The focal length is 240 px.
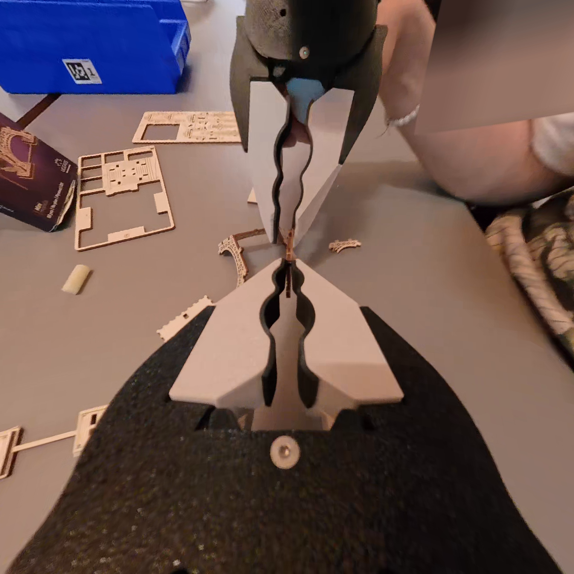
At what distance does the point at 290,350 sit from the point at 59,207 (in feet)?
0.89

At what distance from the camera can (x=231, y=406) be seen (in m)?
0.07

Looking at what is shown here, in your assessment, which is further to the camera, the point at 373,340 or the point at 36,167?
the point at 36,167

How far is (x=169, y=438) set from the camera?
0.183 feet

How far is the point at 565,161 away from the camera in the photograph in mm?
236

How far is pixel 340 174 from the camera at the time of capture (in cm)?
31.2

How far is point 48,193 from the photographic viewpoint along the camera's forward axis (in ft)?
0.78

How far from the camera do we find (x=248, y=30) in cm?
14.0

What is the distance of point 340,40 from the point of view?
5.33 inches

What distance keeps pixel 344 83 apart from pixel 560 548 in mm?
290

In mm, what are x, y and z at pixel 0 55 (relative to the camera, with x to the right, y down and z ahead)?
(-415, -335, 348)

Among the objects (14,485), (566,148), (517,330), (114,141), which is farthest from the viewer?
(114,141)

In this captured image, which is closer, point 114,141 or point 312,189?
point 312,189

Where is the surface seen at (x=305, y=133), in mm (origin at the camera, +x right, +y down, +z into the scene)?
(15, -125, 196)

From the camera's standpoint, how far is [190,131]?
1.142ft

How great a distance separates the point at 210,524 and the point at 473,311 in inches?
9.67

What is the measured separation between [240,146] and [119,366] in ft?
1.01
